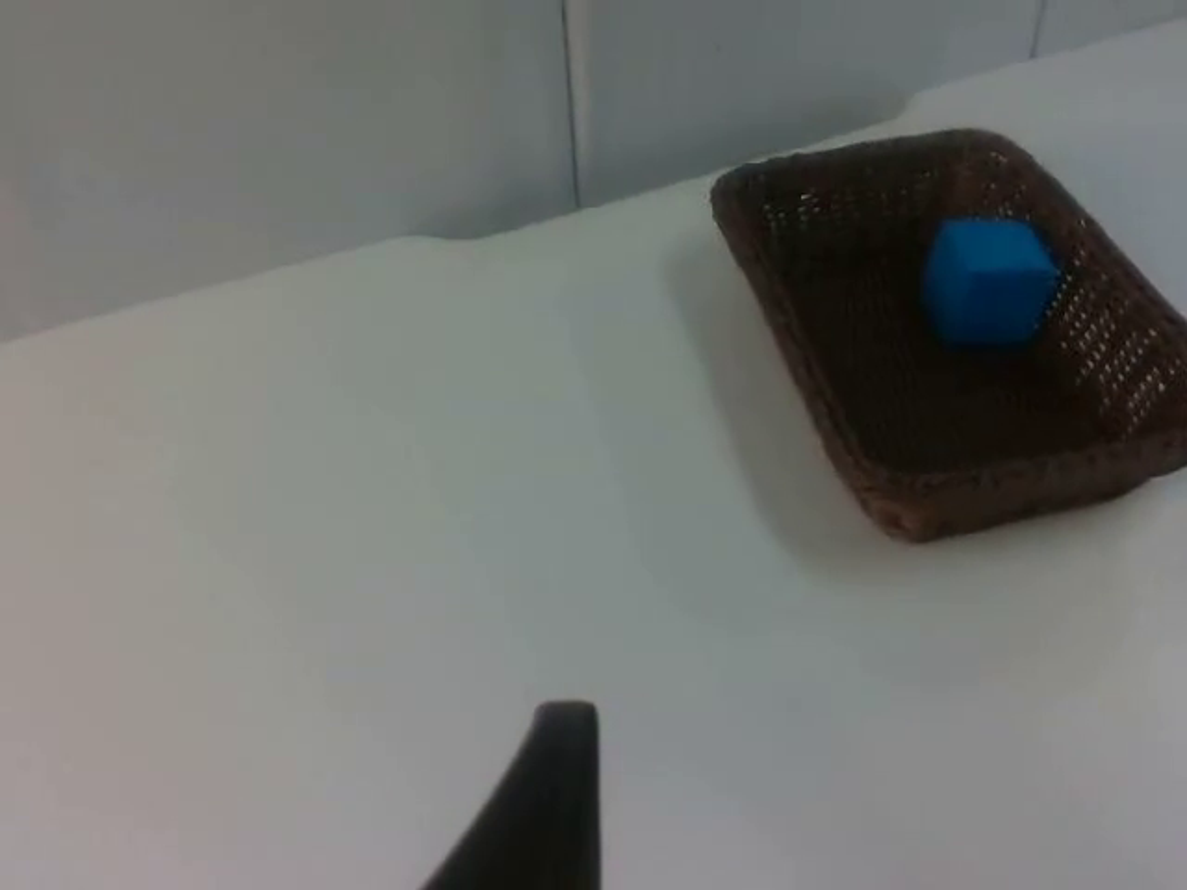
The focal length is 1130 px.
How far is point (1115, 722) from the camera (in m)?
0.483
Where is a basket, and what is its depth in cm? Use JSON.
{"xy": [802, 358], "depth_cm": 55.8}
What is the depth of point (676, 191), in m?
0.801
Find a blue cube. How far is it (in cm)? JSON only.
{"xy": [993, 279], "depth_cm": 60.5}
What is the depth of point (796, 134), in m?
0.861
